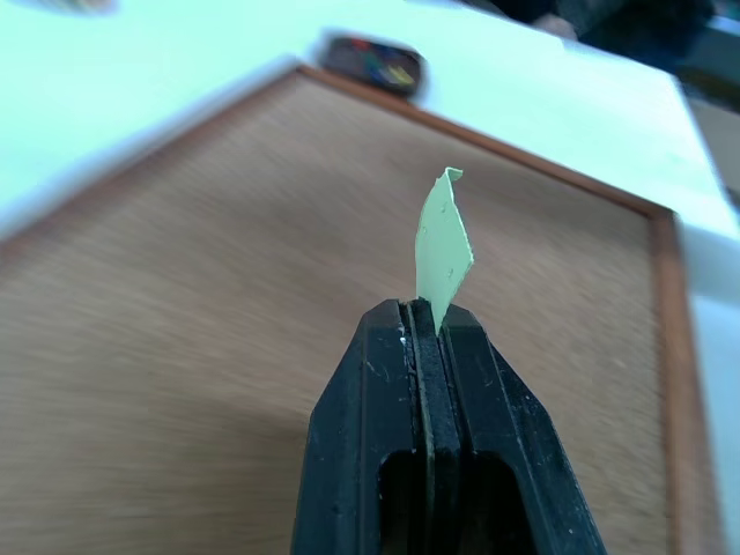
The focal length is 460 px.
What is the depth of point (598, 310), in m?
0.226
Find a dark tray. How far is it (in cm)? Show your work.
Pixel: (372, 61)
Endpoints: (327, 45), (421, 80)
Size in pixels = √((421 − 327)² + (80 − 45)²) = 100 px
True size ≈ 8.6 cm
Distance = focal length × true size ÷ size in pixels = 460 × 8.6 ÷ 100 = 39.6 cm
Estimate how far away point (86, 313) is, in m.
0.167
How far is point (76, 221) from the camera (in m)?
0.197
